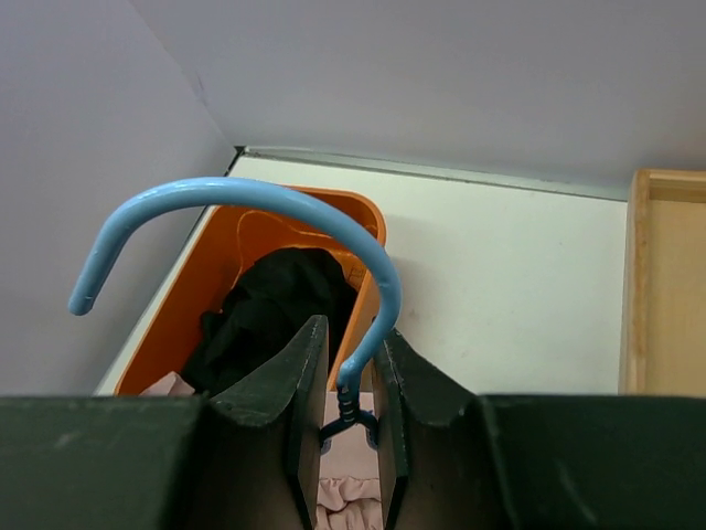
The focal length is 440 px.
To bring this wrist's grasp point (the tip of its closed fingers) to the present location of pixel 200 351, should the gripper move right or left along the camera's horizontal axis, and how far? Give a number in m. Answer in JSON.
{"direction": "left", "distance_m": 0.210}

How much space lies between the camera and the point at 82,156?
0.69 meters

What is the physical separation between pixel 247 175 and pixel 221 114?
137 mm

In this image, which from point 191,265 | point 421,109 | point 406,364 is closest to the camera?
point 406,364

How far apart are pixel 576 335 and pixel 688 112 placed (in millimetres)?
306

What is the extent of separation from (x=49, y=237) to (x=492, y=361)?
68.1 centimetres

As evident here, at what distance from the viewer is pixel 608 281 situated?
0.60 meters

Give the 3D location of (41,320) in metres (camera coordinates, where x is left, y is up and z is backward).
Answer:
(0.483, -0.089, -0.670)

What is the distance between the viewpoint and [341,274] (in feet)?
1.90

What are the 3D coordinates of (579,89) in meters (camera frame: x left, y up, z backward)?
(-0.295, 0.223, -0.554)

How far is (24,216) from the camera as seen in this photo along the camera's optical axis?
0.62m

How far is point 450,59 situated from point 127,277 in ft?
2.17

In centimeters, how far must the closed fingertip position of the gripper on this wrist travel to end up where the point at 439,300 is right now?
52.1

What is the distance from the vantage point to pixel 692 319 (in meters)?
0.54

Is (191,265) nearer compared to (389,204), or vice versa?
(191,265)

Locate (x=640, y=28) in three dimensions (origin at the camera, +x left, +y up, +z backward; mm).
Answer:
(-314, 255, -465)

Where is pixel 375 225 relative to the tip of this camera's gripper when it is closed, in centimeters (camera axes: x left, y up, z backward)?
(-3.4, 6.7, -40.8)

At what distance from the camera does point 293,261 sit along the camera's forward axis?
21.04 inches

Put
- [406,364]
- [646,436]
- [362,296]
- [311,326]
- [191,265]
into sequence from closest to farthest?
[646,436] → [406,364] → [311,326] → [362,296] → [191,265]

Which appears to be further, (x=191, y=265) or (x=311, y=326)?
(x=191, y=265)

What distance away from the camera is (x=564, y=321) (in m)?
0.58

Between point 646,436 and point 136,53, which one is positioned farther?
point 136,53

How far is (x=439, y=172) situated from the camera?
2.533 feet

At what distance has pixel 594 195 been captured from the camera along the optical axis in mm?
666

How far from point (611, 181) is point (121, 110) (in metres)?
0.81

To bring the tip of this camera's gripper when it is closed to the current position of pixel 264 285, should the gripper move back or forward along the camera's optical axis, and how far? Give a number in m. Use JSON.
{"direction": "forward", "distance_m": 0.351}

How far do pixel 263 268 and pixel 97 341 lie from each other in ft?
1.43
